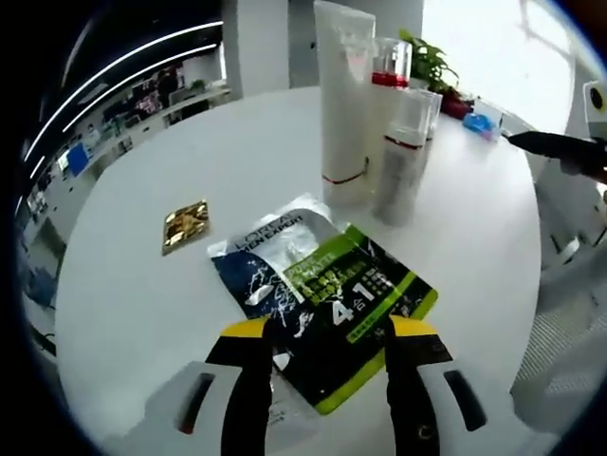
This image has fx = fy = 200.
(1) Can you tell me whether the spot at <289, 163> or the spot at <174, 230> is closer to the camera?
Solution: the spot at <174, 230>
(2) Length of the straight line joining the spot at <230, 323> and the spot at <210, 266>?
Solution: around 57 mm
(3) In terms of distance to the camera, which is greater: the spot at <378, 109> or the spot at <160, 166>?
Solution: the spot at <160, 166>
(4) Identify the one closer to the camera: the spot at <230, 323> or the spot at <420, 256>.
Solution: the spot at <230, 323>
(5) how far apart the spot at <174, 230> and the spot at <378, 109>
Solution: around 238 mm
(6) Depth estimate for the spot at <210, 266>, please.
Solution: around 153 mm
